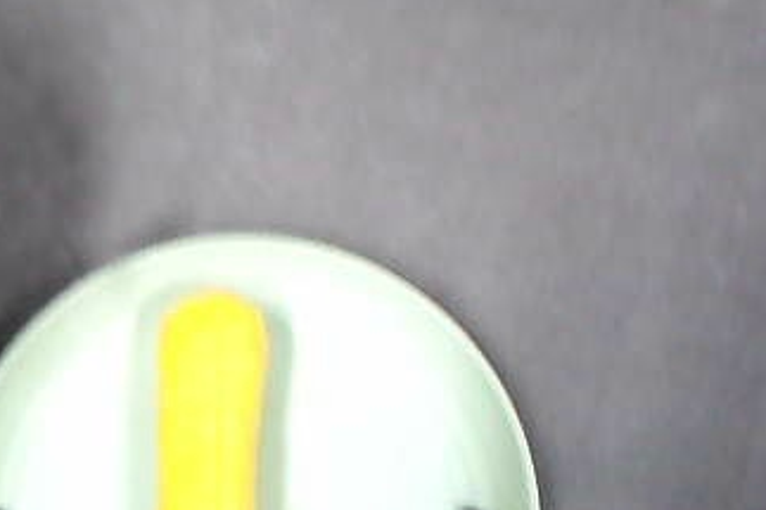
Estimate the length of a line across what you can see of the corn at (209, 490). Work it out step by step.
Actual size ≈ 3.2 cm
Edges: (160, 490), (255, 491)
Apparent size = √((255 − 160)² + (491 − 490)²) = 95 px
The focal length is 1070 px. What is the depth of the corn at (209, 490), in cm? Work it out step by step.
Distance from the camera = focal length × actual size ÷ apparent size = 1070 × 3.2 ÷ 95 = 36.0 cm
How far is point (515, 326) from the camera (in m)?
0.41
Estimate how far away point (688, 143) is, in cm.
44.1
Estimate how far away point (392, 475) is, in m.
0.38
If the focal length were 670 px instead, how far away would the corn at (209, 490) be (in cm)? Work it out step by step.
Distance from the camera = focal length × actual size ÷ apparent size = 670 × 3.2 ÷ 95 = 22.6 cm
